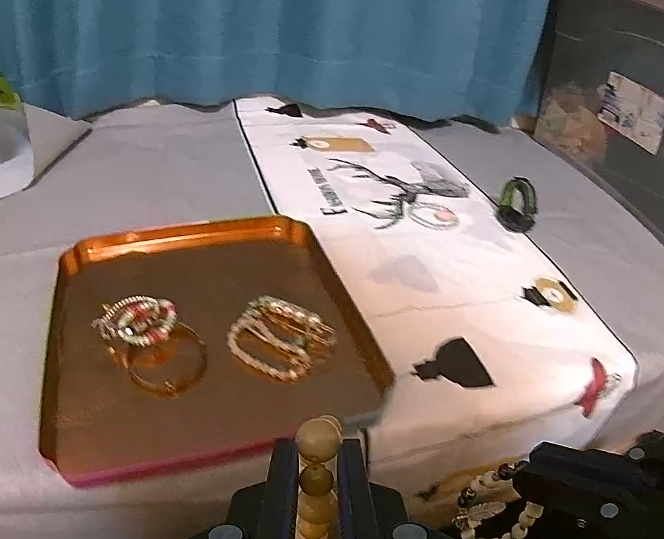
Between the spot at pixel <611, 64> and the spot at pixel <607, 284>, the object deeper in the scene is the spot at pixel <611, 64>.
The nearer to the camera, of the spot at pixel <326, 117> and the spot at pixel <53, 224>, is the spot at pixel <53, 224>.
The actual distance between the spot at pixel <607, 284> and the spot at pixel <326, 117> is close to 551 millimeters.
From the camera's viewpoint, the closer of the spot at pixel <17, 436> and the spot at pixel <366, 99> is the spot at pixel <17, 436>.
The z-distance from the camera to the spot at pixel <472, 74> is 761 millimeters.
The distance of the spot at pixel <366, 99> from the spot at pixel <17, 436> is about 740 millimeters.
